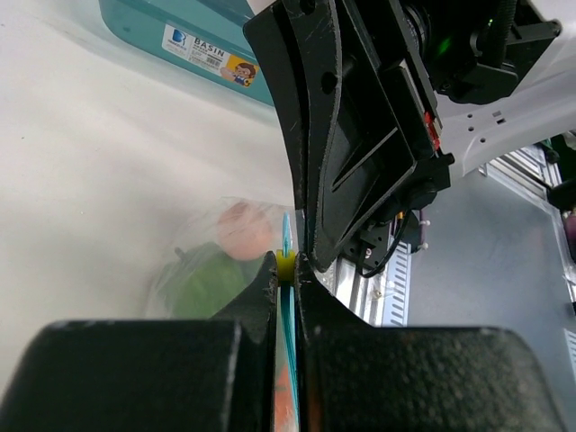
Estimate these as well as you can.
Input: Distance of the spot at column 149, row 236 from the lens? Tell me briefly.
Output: About 36.8 centimeters from the camera.
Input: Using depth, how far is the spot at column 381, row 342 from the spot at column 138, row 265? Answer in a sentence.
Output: The distance is about 35.7 centimeters.
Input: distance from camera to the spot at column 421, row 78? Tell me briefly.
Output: Close to 17.8 centimeters.
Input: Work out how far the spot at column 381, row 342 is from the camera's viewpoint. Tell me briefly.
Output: Approximately 3.3 centimeters.
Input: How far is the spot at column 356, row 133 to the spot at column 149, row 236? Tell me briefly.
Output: Best guess: 27.1 centimeters.
